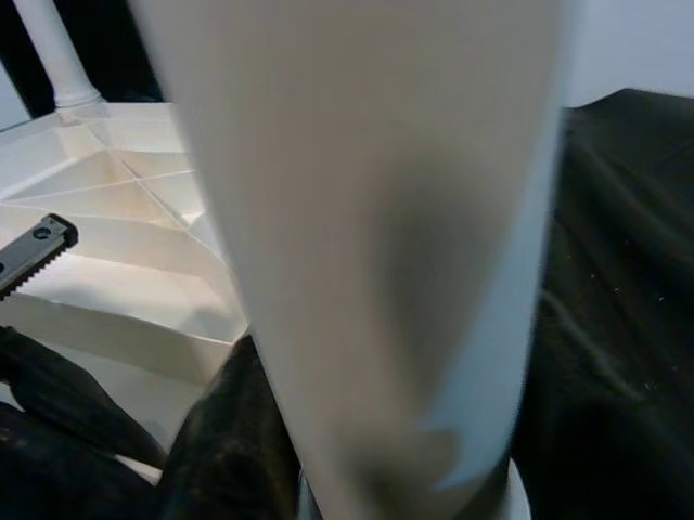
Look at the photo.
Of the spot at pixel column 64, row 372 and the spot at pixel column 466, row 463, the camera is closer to the spot at pixel column 466, row 463.
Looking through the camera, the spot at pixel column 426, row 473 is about 0.058 meters away.
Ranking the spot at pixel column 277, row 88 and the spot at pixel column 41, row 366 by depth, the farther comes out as the spot at pixel column 41, row 366.
